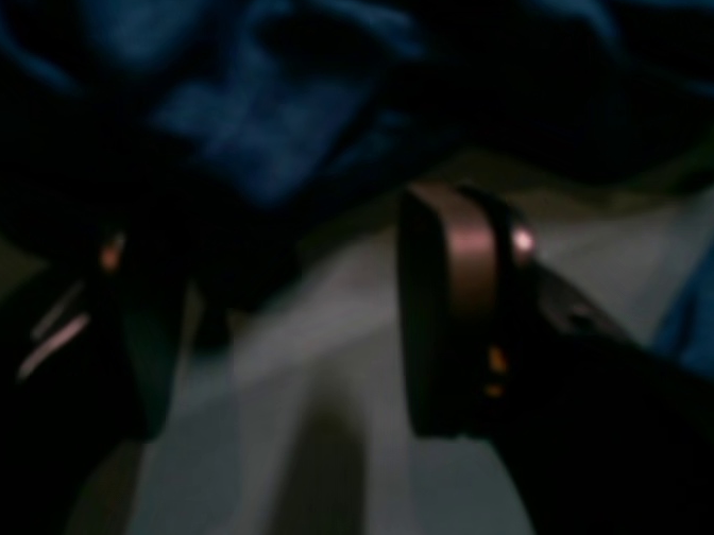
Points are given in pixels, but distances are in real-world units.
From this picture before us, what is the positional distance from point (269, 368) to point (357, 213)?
0.044 m

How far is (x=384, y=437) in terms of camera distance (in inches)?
5.25

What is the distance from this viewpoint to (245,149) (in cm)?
10.4

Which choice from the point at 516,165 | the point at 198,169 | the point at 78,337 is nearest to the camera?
the point at 78,337

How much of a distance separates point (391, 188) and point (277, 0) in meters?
0.053

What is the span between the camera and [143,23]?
93 millimetres

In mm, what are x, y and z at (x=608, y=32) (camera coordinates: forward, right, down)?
(120, 49, -46)

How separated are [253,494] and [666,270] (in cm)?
12.7

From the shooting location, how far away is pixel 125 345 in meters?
0.078

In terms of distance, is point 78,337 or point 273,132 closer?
point 78,337

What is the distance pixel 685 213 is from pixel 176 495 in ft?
0.512

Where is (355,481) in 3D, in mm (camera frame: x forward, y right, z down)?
(129, -1, 48)

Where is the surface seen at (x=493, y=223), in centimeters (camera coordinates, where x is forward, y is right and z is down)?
(8.2, 1.9, -0.6)

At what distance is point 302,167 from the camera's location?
108mm

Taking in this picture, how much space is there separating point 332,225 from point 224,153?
1.75 inches

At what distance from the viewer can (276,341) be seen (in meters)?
0.131

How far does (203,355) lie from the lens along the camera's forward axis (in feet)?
0.411

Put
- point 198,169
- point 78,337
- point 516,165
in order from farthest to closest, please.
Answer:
point 516,165, point 198,169, point 78,337

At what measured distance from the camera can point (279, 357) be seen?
0.428ft

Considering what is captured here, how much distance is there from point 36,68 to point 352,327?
0.083 meters

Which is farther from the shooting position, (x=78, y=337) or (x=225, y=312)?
(x=225, y=312)

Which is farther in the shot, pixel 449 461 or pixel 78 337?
pixel 449 461

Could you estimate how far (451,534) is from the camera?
0.133m
